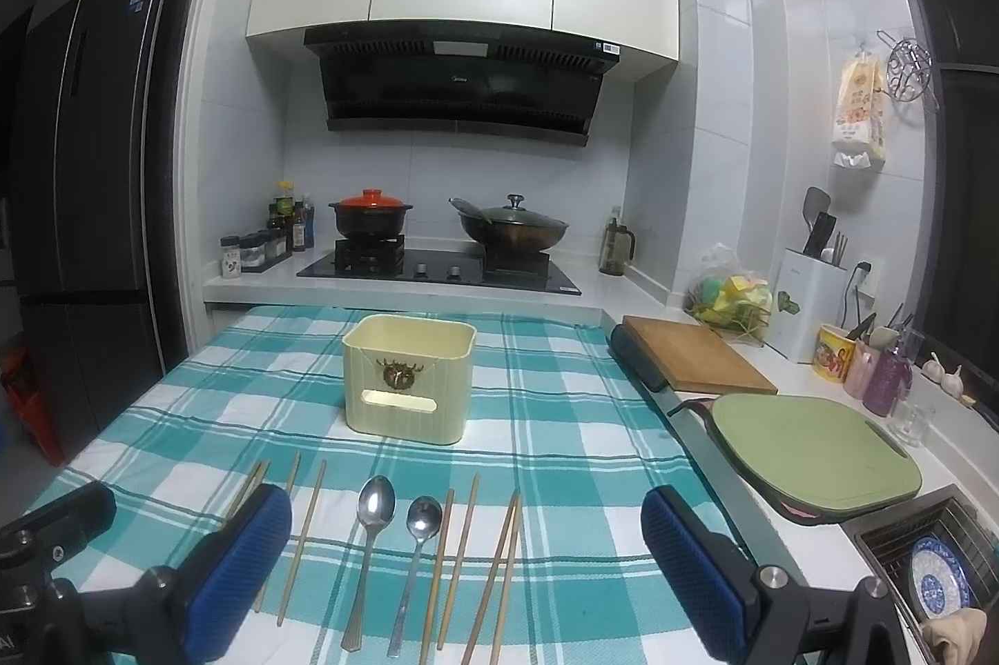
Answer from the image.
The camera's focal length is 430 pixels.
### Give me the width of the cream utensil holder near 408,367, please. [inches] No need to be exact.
Around 6 inches

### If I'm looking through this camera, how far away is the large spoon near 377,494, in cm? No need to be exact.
Around 42 centimetres

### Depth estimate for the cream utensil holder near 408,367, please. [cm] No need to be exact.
Around 50 centimetres

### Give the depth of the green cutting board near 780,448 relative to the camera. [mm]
Around 429 millimetres

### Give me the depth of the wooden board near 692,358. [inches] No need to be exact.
Around 26 inches

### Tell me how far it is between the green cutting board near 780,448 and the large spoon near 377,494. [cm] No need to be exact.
Around 50 centimetres

